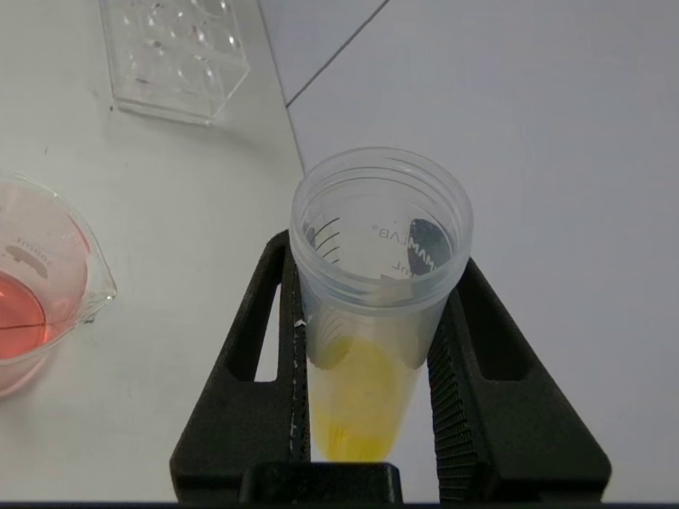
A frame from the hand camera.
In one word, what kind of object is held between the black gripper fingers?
Tube
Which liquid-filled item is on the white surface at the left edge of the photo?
A beaker of pink-red liquid
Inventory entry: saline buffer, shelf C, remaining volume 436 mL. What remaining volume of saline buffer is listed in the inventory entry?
436 mL
Judging from the image, how far is the yellow tube at (371, 297) from point (20, 442) in inches?
9.6 in
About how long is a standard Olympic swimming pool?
An Olympic swimming pool is 50 metres long.
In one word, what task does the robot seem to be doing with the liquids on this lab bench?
Pouring
For point (20, 442) and point (363, 200), which is farther from the camera?
point (20, 442)
Is the yellow tube at (371, 297) nearer to the camera than point (601, 136), or the other way round?
the yellow tube at (371, 297)
